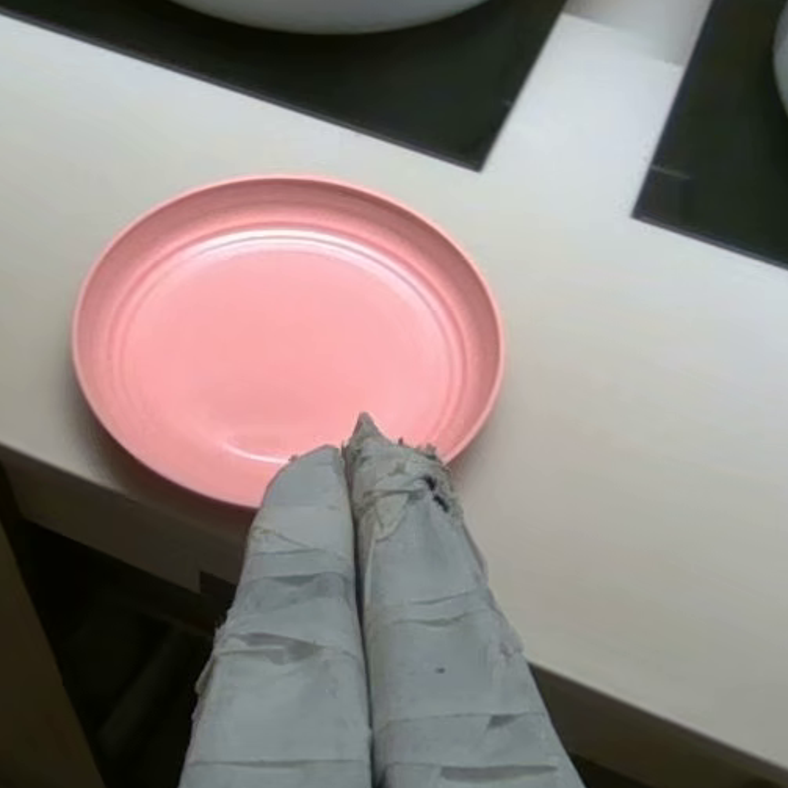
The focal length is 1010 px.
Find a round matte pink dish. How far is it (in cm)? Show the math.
Location: (287, 309)
Endpoints: (80, 382), (484, 284)
Apparent size = sqrt((484 - 80)^2 + (382 - 284)^2) = 416 px
Actual size: about 19.2 cm
Depth = focal length * actual size / apparent size = 1010 * 19.2 / 416 = 46.6 cm
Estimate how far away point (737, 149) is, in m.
0.552
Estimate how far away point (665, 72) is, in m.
0.582
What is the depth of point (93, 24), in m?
0.581
